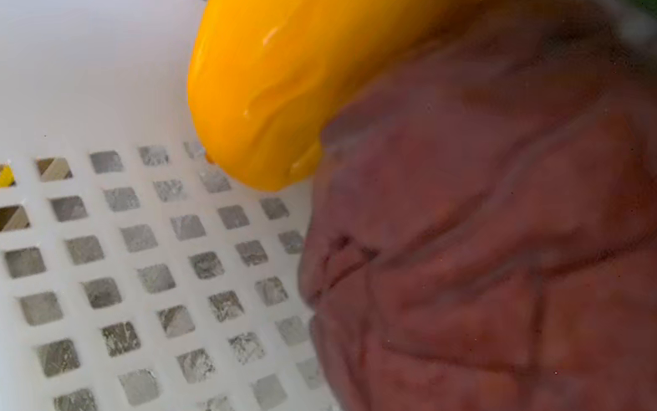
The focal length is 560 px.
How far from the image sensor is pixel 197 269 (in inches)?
5.26

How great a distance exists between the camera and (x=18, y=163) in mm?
113

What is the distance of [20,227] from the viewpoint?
0.108 m

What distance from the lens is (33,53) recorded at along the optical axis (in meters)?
0.122

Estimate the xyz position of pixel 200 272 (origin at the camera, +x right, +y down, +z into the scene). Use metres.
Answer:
(-0.031, 0.015, 0.134)

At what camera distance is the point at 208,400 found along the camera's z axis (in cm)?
11.2

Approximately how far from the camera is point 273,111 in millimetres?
125

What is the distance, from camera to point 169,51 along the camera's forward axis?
14.5cm

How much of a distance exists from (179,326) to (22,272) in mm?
35

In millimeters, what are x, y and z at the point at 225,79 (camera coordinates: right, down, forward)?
(-24, -26, 127)

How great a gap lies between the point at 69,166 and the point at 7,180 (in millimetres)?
17

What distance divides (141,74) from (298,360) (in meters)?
0.078

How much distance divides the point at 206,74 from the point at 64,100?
0.113 ft

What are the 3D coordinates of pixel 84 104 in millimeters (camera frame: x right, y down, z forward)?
(-59, -24, 131)

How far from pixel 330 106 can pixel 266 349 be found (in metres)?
0.051

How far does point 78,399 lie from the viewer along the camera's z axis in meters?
0.095

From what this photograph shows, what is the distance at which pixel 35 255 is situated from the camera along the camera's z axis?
0.345 ft
